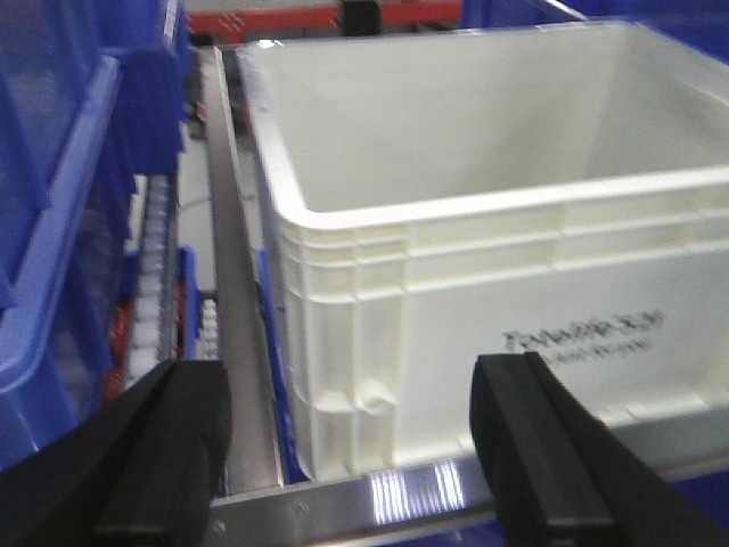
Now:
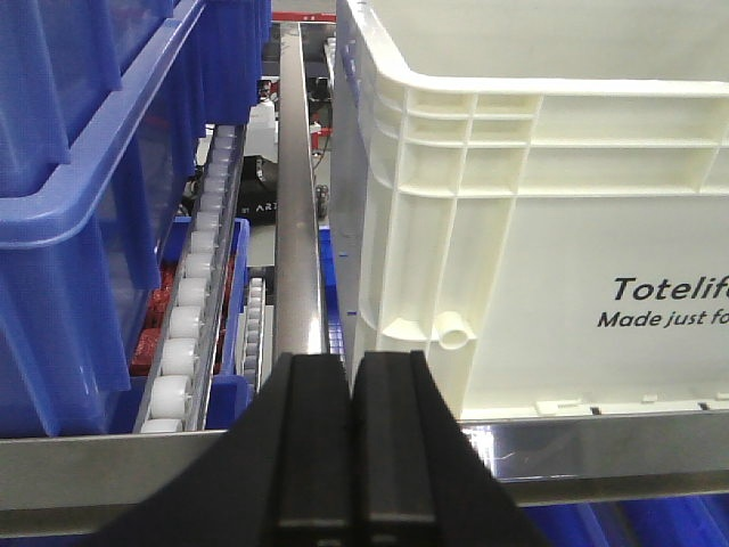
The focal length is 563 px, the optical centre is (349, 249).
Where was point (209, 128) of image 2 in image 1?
[139, 176]
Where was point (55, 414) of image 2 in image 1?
hidden
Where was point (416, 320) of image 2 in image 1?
[343, 391]
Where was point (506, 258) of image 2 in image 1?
[408, 334]
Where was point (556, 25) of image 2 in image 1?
[447, 80]
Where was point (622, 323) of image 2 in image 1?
hidden
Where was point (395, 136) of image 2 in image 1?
[298, 260]
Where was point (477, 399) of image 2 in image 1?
[408, 440]
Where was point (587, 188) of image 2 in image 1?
[463, 276]
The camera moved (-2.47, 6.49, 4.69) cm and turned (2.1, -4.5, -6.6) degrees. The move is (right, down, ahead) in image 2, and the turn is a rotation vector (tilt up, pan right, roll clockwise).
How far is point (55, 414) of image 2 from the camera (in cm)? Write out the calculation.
Same point in image 1: hidden, so can't triangulate
Estimated depth ≈ 31.2 cm
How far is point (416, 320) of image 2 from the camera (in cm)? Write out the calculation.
Same point in image 1: (343, 391)
Lens distortion: small
Corrected for the turn = (343, 391) rotated by (-2.1, 4.5, 6.6) degrees = (370, 414)
Disparity in y = 414 - 320 = 94 px
Pixels from centre = 414 - 249 = 165 px
Depth = (focal length * move down - pixels from centre * move ahead) / disparity = (563 * 6.49 - 165 * 4.69) / 94 = (3653.87 - 773.85) / 94 = 2880.02 / 94 = 30.6 cm
